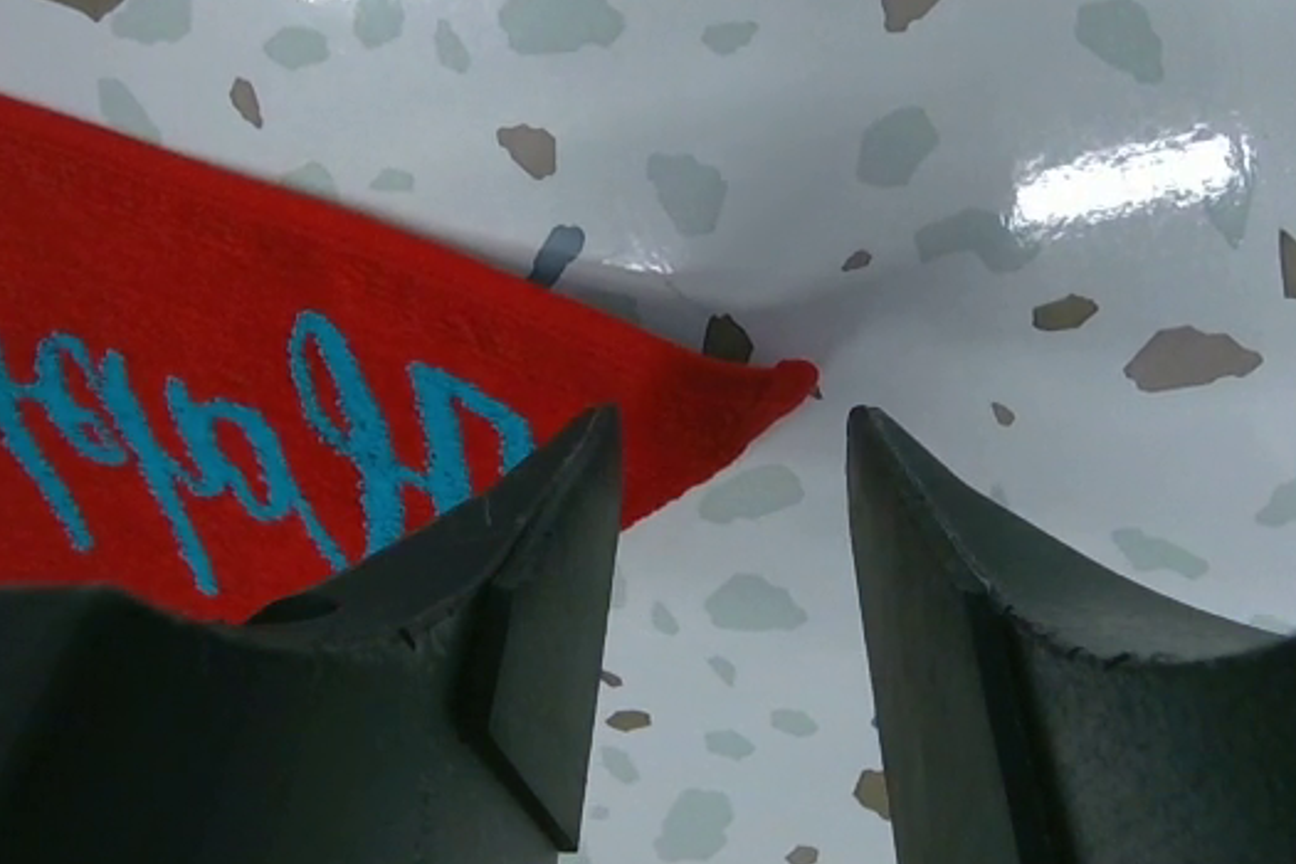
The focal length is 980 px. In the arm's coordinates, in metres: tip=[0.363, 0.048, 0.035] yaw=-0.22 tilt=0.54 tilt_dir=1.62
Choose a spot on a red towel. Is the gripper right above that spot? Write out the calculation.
Red towel: pixel (213, 383)
Going straight down, the gripper lands at: (754, 368)
Offset right in the picture ≈ -0.105 m
Offset up in the picture ≈ -0.009 m
Picture right, in the arm's axes = (cos(yaw), sin(yaw)) = (cos(-0.22), sin(-0.22)) = (0.976, -0.218)
Picture up, in the arm's axes = (-sin(yaw), cos(yaw)) = (0.218, 0.976)
Move = offset right × picture right + offset up × picture up = -0.105 × (0.976, -0.218) + (-0.009) × (0.218, 0.976) = (-0.104, 0.014) m
New position = tip + move = (0.363, 0.048) + (-0.104, 0.014) = (0.259, 0.062) m
Distance to move = √((-0.104)² + 0.014²) = 0.105 m
Lined up (within 0.02 m)? 0.105 ≥ 0.02, so no
